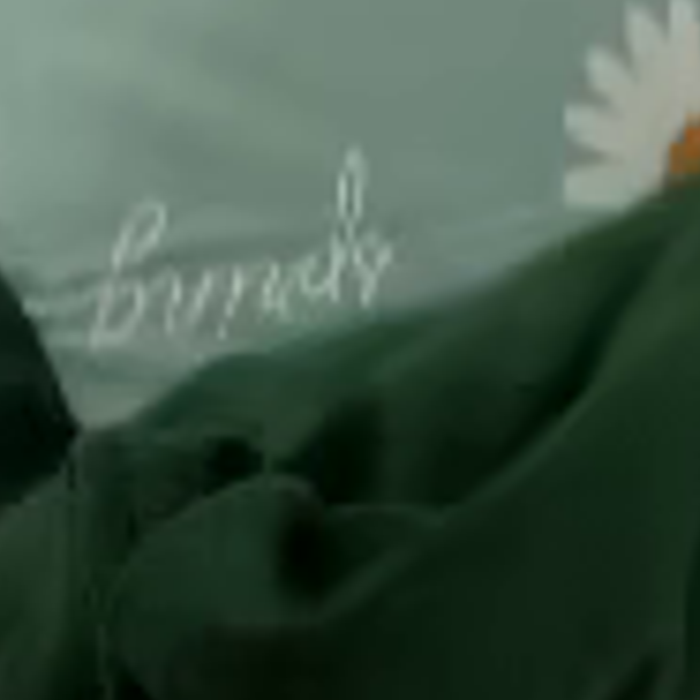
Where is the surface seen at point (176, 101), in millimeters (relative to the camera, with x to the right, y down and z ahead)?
(-48, -69, 519)

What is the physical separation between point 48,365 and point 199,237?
5.8 centimetres

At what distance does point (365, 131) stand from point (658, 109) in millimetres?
108

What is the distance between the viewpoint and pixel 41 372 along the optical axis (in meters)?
0.488

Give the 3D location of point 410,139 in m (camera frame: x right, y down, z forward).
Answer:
(0.018, -0.063, 0.551)

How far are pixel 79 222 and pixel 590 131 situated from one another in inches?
6.80

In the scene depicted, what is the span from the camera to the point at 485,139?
1.845ft

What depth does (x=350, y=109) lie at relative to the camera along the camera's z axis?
1.780 feet

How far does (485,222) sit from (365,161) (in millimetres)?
44

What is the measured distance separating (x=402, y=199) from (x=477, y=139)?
33mm

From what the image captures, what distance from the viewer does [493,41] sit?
0.567 metres

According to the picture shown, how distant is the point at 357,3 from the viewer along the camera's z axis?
54.8 cm

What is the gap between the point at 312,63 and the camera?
1.767 feet

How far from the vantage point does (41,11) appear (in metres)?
0.505

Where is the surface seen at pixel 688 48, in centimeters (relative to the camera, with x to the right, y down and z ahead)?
(11.0, -9.8, 60.0)

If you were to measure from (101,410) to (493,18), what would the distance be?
0.580 ft

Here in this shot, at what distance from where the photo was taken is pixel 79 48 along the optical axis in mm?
508

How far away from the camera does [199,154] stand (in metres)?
0.520
